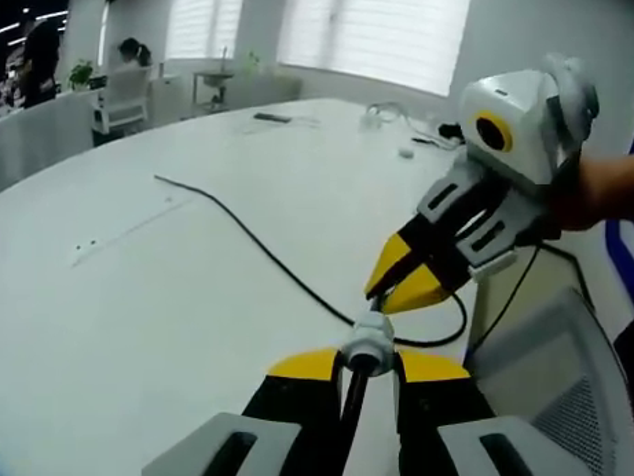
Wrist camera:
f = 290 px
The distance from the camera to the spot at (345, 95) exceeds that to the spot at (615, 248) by 50.0 inches.
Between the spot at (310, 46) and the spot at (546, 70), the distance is 115.5 inches.
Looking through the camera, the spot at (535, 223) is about 5.6 inches away.
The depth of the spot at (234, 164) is 30.0 inches.
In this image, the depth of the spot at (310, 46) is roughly 95.6 inches.
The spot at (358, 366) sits 4.4 inches from the camera.
